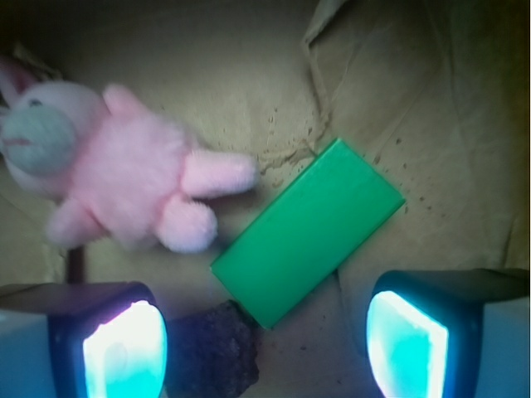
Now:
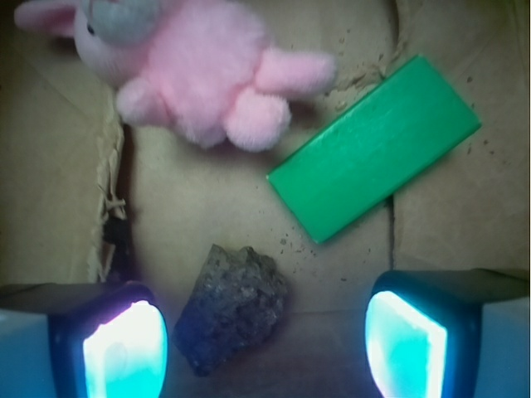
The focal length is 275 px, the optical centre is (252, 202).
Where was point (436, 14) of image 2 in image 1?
[358, 83]
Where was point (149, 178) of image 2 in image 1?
[101, 273]
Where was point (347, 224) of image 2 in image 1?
[292, 307]
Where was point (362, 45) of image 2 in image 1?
[291, 122]
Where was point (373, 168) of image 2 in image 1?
[309, 252]
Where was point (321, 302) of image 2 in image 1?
[284, 375]
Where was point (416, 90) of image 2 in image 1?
[340, 174]
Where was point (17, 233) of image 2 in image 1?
out of view
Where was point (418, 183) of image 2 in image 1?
[360, 250]
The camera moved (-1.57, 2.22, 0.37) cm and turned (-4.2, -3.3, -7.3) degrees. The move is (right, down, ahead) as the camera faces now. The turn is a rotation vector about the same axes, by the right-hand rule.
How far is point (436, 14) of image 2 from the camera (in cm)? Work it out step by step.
Match in image 1: (358, 83)
Lens distortion: too large to triangulate
Depth: about 8.9 cm
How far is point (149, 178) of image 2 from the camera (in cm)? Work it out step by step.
Match in image 1: (101, 273)
Lens distortion: small
Corrected for the turn = (101, 273) rotated by (4.2, 3.3, 7.3) degrees = (117, 232)
Disparity in y = 232 - 178 = 54 px
Pixels from centre = 232 - 202 = 30 px
Depth = (focal length * move down - pixels from centre * move ahead) / disparity = (275 * 2.22 - 30 * 0.37) / 54 = (610.5 - 11.1) / 54 = 599.4 / 54 = 11.1 cm
